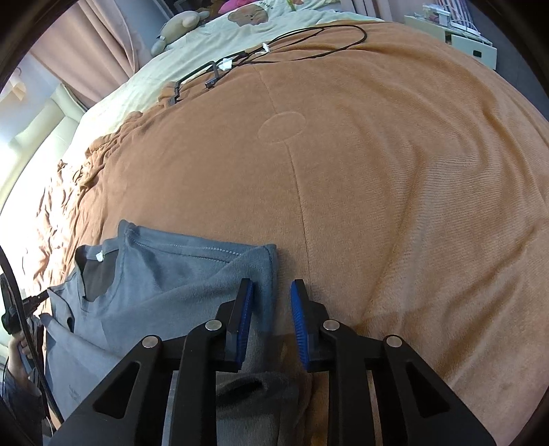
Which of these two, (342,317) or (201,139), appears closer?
(342,317)

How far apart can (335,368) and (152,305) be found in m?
0.156

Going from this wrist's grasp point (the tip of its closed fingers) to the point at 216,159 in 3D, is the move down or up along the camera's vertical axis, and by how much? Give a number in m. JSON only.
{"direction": "up", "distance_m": 0.111}

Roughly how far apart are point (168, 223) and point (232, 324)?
0.152m

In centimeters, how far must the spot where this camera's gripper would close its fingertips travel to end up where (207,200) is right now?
10.9

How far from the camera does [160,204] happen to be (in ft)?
0.731

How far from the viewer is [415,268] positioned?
0.363 ft

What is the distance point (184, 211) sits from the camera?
200 millimetres

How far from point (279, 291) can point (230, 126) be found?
0.612ft

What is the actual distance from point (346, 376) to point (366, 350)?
1.9 cm

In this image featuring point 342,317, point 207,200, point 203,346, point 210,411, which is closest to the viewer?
point 210,411

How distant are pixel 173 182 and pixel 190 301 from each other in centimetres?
14.4

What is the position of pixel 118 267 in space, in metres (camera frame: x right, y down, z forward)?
(-0.179, 0.040, 0.209)

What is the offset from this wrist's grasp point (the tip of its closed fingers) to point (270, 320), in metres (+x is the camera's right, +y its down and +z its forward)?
(-0.003, 0.018, 0.001)

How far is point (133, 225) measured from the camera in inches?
8.24

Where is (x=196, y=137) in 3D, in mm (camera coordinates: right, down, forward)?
(-94, -117, 242)

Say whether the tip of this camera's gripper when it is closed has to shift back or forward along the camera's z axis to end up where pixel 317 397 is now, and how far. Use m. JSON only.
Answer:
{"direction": "back", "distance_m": 0.027}

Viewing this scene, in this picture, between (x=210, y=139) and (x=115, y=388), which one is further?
(x=210, y=139)

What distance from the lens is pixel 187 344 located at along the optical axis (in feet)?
0.234

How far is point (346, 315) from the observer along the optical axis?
4.57 inches

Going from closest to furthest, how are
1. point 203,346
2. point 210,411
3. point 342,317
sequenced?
point 210,411 → point 203,346 → point 342,317

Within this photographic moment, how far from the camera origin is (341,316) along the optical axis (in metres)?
0.117

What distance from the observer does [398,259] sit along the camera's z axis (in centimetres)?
11.5

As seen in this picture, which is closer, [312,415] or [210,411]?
[210,411]

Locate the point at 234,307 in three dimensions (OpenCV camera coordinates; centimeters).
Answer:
(-1.8, 3.6, 10.1)

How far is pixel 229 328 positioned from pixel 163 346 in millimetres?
30

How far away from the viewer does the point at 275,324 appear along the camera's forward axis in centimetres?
13.1
